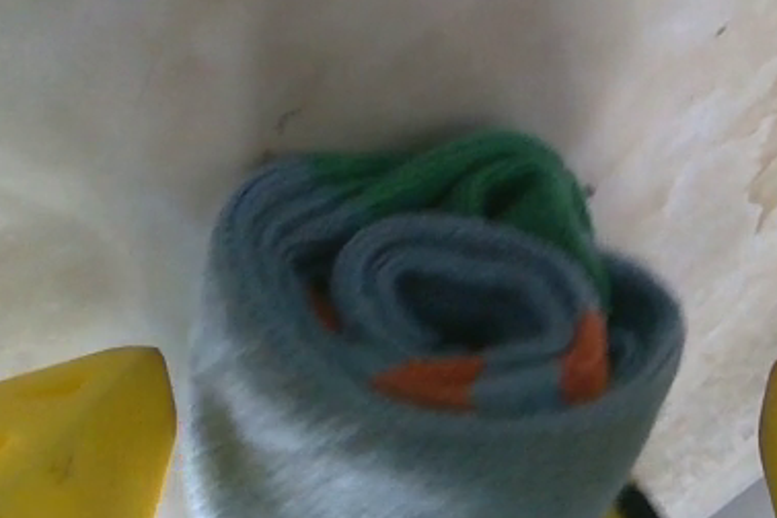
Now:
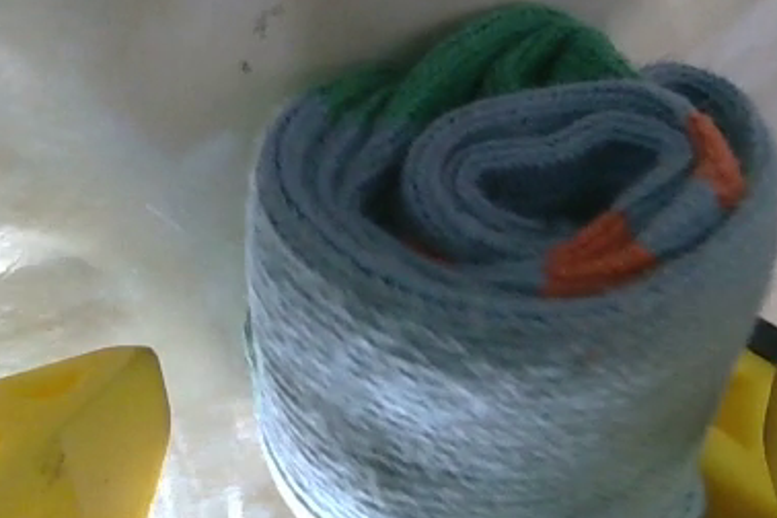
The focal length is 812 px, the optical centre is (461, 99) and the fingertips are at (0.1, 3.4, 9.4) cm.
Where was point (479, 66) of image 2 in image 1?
[450, 179]
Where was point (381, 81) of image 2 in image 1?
[369, 170]
